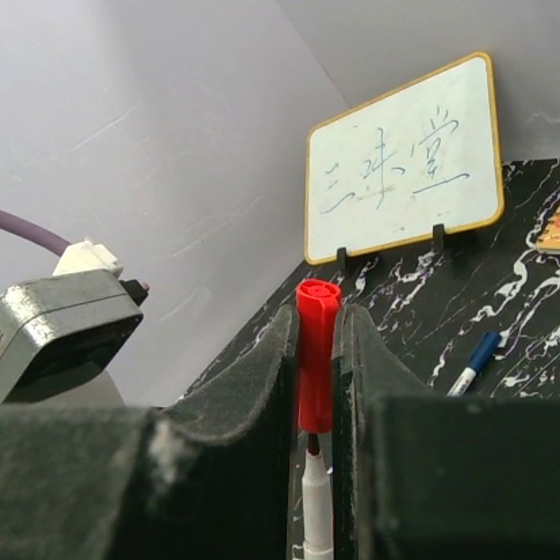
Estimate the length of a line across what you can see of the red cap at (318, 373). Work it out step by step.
Actual size ~ 4.2 cm
Endpoints: (318, 280), (318, 432)
Apparent size = 432 - 280 = 152 px
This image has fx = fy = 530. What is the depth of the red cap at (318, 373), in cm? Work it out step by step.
Depth = focal length * actual size / apparent size = 530 * 4.2 / 152 = 14.6 cm
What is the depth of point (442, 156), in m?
0.621
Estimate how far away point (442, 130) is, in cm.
62.8
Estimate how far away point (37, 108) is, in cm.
64.4
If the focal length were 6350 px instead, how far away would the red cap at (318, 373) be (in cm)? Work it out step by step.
Depth = focal length * actual size / apparent size = 6350 * 4.2 / 152 = 175.5 cm
